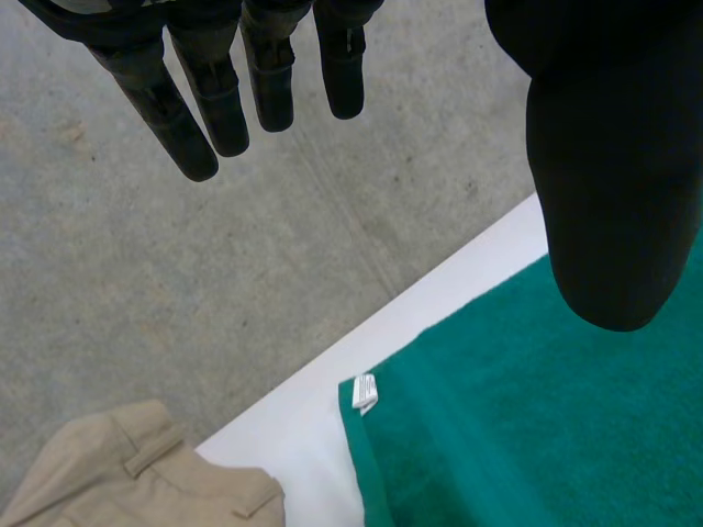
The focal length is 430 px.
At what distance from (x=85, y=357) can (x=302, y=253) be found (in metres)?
0.304

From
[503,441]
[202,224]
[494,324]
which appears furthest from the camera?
[202,224]

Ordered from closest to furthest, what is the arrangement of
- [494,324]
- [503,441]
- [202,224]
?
[503,441], [494,324], [202,224]

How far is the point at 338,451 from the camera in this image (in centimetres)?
37.3

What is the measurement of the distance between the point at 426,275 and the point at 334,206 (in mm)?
183

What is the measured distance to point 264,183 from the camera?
59.6 centimetres

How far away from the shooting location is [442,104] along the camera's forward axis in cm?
69.2

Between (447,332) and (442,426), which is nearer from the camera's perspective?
(442,426)

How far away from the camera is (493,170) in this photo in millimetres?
733

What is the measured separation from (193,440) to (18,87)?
18.98 inches

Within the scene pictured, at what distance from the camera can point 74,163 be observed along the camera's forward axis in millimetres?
518

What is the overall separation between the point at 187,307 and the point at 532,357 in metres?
0.428

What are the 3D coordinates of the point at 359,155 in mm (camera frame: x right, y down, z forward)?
(11, -167, 644)

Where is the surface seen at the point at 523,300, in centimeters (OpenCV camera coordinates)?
(16.3, 3.2, 41.0)

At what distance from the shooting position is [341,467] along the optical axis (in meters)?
0.353

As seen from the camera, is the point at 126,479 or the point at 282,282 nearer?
the point at 126,479

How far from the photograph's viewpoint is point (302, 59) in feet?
2.001

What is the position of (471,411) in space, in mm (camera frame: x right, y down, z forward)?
(87, 105, 314)

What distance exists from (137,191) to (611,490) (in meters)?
0.558

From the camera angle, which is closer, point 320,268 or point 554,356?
point 554,356

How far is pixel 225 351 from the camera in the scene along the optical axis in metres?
0.584

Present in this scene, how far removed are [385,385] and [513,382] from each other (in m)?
0.135

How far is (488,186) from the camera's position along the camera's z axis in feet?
2.396
